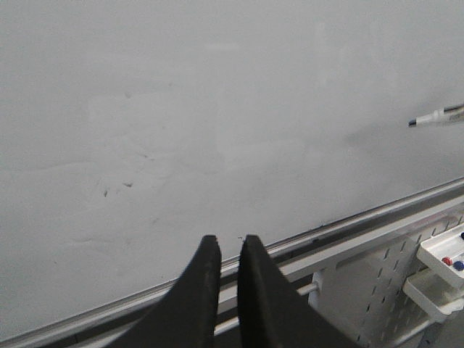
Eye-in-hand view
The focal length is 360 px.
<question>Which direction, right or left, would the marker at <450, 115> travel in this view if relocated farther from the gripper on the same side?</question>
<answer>right</answer>
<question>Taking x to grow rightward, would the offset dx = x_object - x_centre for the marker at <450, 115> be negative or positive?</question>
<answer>positive</answer>
